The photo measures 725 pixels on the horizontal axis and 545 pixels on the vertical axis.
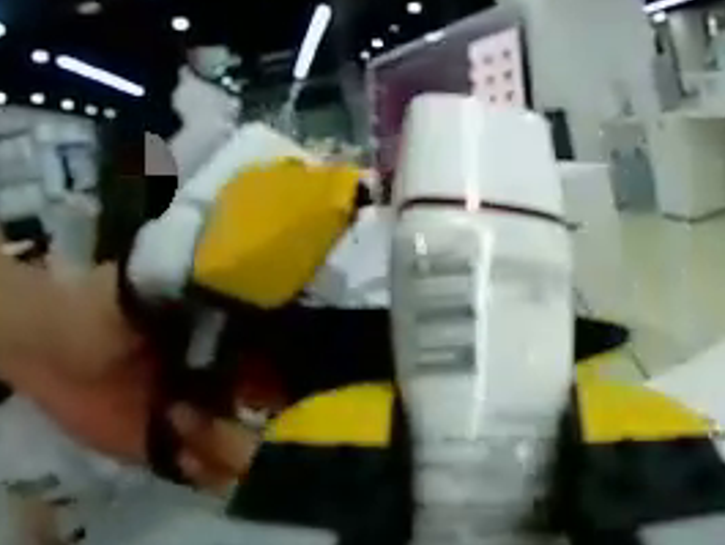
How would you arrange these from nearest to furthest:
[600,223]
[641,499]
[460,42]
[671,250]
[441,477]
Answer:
1. [641,499]
2. [441,477]
3. [460,42]
4. [600,223]
5. [671,250]

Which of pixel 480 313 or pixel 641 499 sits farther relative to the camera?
pixel 480 313

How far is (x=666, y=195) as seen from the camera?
11.274ft

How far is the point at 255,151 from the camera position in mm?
229

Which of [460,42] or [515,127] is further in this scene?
[460,42]

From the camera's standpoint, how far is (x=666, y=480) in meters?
0.076

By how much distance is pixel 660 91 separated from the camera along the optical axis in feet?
11.059

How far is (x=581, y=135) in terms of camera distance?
13.517 ft

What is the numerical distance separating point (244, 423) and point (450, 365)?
13.3cm

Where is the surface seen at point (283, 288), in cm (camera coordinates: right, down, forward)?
(-1.9, 0.4, 14.1)

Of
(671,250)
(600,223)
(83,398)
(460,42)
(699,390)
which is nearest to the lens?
(83,398)

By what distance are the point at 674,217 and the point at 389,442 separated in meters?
3.967

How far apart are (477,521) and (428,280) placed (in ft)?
0.158

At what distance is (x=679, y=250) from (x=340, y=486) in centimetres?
329.9

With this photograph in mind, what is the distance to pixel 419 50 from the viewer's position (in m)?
0.713

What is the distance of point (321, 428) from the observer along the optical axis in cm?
9.7

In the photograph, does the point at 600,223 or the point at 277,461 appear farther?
the point at 600,223

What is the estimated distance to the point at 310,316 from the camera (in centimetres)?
21.3

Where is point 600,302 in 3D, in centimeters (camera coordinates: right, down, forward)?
(90.1, 14.2, 208.4)

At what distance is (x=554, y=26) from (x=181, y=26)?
327.3 centimetres

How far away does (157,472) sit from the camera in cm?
21.7

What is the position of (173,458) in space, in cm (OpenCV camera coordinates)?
(-7.6, 7.6, 21.1)

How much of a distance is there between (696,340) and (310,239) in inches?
87.07
